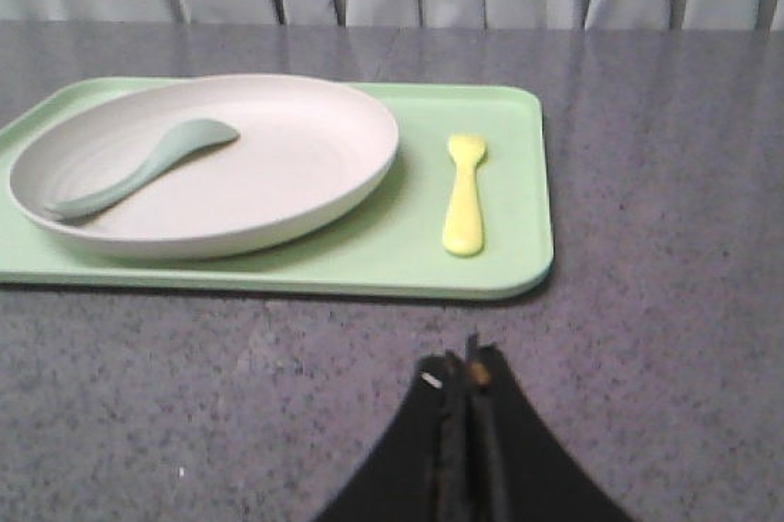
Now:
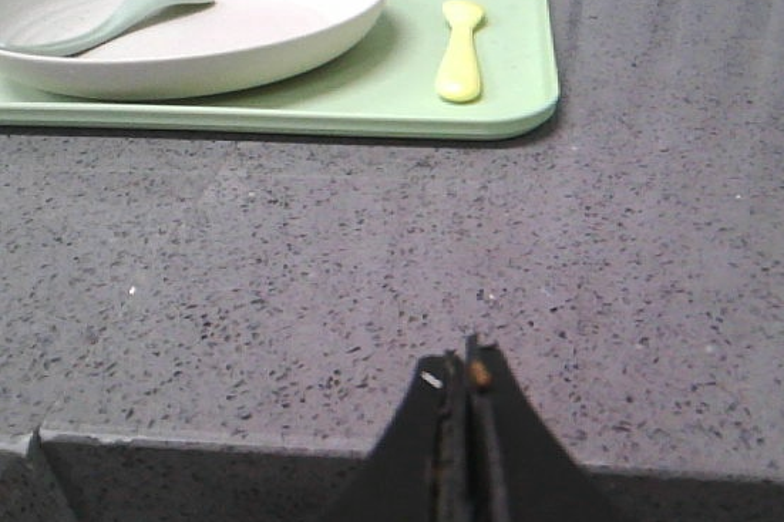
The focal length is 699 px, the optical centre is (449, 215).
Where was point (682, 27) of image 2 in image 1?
[667, 160]
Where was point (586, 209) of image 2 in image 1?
[577, 380]
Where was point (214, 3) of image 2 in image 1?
[238, 137]
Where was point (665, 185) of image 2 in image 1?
[647, 352]
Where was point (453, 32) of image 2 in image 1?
[457, 170]
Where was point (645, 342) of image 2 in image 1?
out of view
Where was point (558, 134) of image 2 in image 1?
[553, 290]
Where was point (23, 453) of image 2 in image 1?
out of view
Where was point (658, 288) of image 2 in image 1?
[638, 471]
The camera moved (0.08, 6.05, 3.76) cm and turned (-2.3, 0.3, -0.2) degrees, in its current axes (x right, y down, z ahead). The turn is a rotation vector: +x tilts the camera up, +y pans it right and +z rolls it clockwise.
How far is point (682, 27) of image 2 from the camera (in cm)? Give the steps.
Match in image 1: (667, 160)
Lens distortion: small
With the camera's turn undone = (667, 160) rotated by (2.3, -0.3, 0.2) degrees = (664, 133)
Parallax in y = 133 − 27 = 106 px
Pixels from centre = 133 − 215 = -82 px
Depth = (focal length × move down − pixels from centre × move ahead) / parallax = (699 × 6.05 − (-82) × 3.76) / 106 = (4228.95 − (-308.32)) / 106 = 4537.27 / 106 = 42.8 cm
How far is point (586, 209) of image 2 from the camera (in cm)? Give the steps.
Match in image 1: (577, 380)
Lens distortion: small
With the camera's turn undone = (577, 380) rotated by (2.3, -0.3, 0.2) degrees = (572, 351)
Parallax in y = 351 − 209 = 142 px
Pixels from centre = 351 − 215 = 136 px
Depth = (focal length × move down − pixels from centre × move ahead) / parallax = (699 × 6.05 − 136 × 3.76) / 142 = (4228.95 − 511.36) / 142 = 3717.59 / 142 = 26.2 cm
